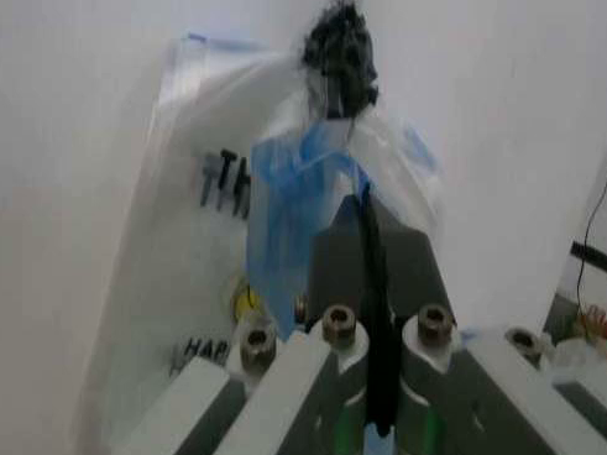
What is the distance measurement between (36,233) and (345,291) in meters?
0.389

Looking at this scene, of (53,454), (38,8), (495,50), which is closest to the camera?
(38,8)

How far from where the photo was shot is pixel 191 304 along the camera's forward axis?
402 millimetres

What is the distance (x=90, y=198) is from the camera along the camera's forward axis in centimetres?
39.7

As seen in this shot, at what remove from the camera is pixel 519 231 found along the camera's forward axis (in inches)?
23.57

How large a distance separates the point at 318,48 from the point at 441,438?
0.366 meters

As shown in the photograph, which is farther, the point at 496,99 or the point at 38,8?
the point at 496,99

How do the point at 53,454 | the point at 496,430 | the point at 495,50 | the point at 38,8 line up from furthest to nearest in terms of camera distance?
the point at 495,50 > the point at 53,454 > the point at 38,8 > the point at 496,430

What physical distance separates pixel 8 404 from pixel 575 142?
0.778 metres

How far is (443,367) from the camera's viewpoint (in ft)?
0.256

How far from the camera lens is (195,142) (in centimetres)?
36.5

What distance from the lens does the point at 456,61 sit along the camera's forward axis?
49.9 cm

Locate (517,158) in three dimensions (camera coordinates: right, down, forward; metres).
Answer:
(0.315, -0.075, 0.566)

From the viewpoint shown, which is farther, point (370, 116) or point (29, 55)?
point (370, 116)

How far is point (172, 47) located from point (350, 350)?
0.365 meters

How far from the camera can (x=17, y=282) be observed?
1.287ft

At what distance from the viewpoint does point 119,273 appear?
0.360m

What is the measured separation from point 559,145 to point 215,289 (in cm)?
53.3

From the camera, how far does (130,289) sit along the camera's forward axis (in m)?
0.369

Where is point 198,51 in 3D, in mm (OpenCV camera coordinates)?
(-92, -117, 356)

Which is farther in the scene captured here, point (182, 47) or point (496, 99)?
point (496, 99)

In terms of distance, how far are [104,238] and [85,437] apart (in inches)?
5.47

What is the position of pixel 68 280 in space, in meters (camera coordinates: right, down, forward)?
(-0.230, 0.039, 0.407)
